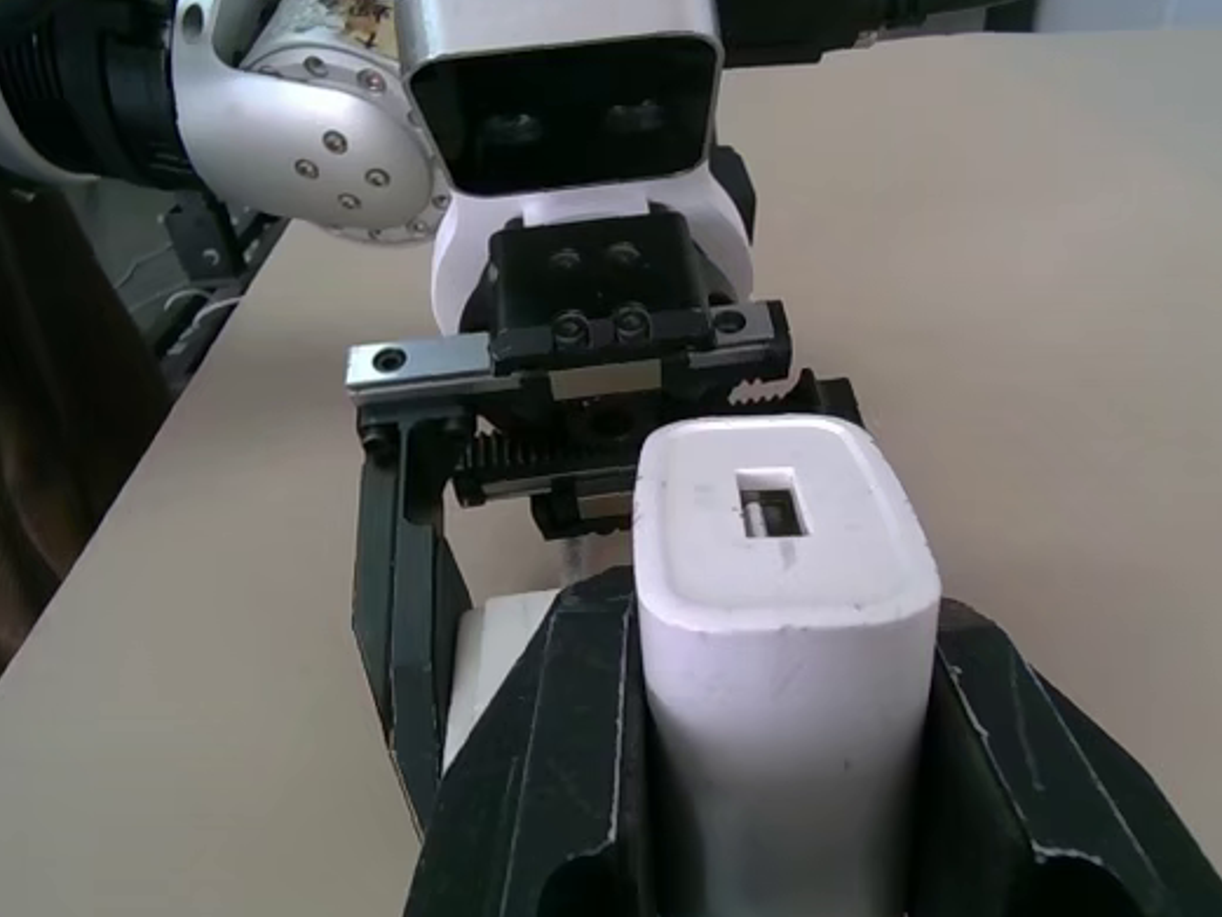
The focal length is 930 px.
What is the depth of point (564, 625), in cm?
7.8
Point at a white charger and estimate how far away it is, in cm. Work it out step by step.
Pixel: (779, 552)
Edge pixels: (657, 731), (920, 731)
Size in the image = 920 - 657 = 263 px
True size: about 2.0 cm
Depth = focal length * true size / size in the image = 930 * 2.0 / 263 = 7.1 cm
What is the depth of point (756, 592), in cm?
6.7
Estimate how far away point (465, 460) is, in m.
0.16
